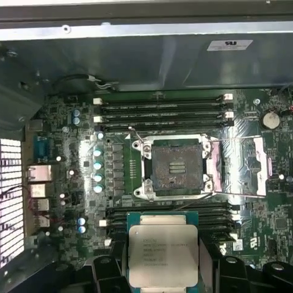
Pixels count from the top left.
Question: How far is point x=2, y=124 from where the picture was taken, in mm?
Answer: 206 mm

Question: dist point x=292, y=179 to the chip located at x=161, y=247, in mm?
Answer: 214 mm

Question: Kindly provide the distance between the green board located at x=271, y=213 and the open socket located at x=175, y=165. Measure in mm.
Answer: 130 mm

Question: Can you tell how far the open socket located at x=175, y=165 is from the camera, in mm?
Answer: 282 mm

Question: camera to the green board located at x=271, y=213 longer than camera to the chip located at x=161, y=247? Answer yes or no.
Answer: Yes

